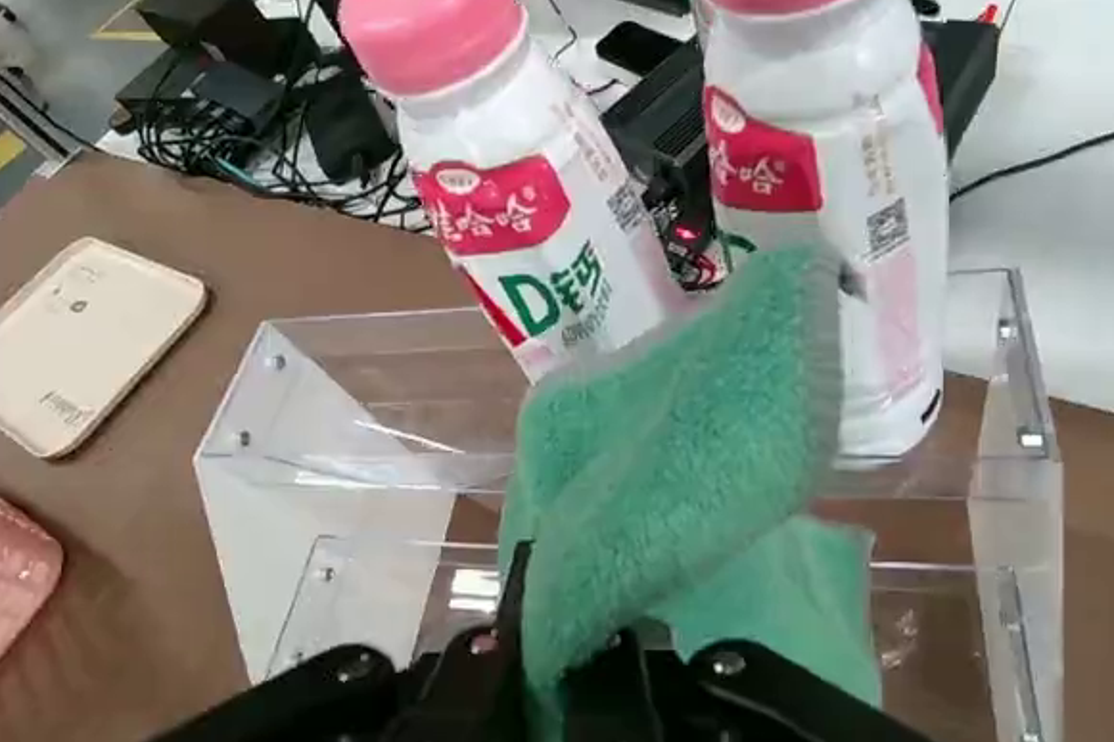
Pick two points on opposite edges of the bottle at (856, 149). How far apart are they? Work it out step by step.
Actual size ≈ 5.4 cm
Edge pixels: (711, 163), (944, 142)
Apparent size = sqrt((944 - 711)^2 + (163 - 142)^2) = 234 px
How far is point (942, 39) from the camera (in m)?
0.599
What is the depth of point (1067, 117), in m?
0.587
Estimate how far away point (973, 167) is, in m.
0.584
